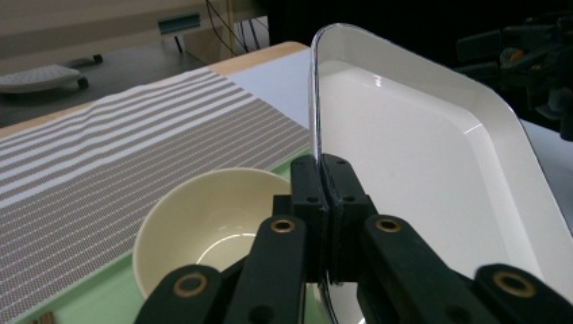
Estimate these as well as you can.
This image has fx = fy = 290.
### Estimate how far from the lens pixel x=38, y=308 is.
20.5 centimetres from the camera.

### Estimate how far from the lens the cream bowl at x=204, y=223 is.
24.5 centimetres from the camera.

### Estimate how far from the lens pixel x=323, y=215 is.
7.8 centimetres from the camera.

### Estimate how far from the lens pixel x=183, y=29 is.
144.1 centimetres from the camera.

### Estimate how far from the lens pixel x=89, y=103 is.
43.4 centimetres from the camera.

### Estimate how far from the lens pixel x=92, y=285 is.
22.4 centimetres from the camera.

